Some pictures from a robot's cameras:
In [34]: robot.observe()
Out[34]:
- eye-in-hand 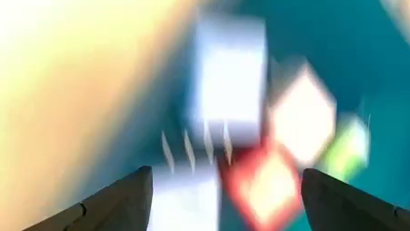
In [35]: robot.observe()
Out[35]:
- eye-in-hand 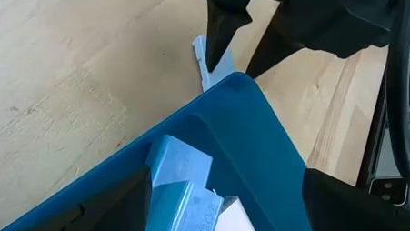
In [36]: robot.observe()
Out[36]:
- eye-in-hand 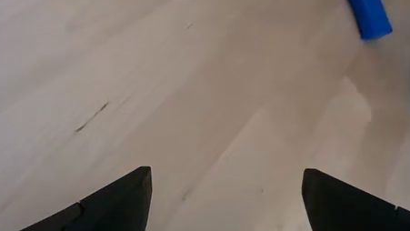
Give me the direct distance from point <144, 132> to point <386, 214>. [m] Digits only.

0.121

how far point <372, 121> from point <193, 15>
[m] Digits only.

0.197

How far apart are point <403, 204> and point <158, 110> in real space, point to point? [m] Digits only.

0.248

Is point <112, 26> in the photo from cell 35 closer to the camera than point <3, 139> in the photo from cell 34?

No

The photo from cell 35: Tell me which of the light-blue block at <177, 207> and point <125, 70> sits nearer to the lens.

light-blue block at <177, 207>

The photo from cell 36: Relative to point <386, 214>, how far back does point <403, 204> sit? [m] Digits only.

0.200

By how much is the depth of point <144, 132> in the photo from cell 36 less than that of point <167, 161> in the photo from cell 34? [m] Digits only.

0.031

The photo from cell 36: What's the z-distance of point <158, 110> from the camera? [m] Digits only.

0.169

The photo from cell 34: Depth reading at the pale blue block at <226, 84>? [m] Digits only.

0.166

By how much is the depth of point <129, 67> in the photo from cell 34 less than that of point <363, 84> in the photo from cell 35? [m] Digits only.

0.312

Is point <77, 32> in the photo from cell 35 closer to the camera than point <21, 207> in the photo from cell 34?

No

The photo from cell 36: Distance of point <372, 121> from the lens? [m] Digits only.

0.279

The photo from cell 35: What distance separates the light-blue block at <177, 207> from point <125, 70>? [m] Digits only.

0.135

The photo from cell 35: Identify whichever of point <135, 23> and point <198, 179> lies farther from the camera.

point <135, 23>

